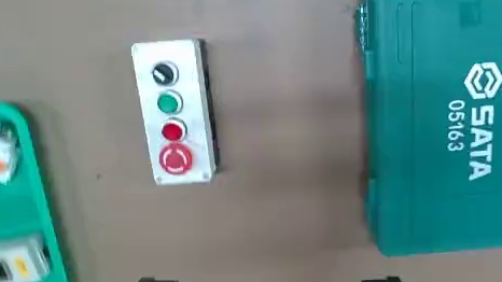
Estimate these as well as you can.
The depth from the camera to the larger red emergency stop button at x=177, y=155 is 49.0 centimetres.
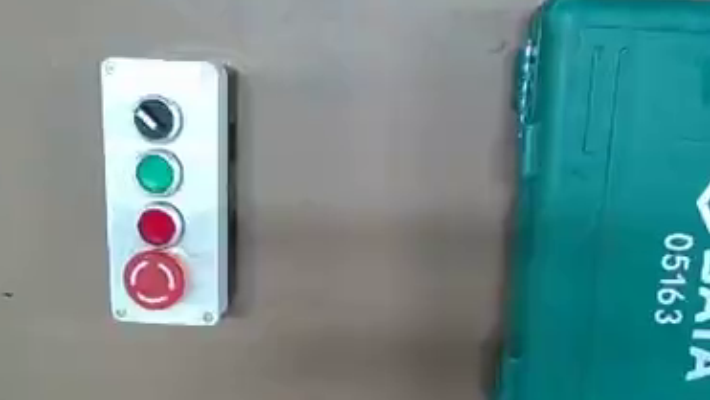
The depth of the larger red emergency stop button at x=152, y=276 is 46.8 centimetres.
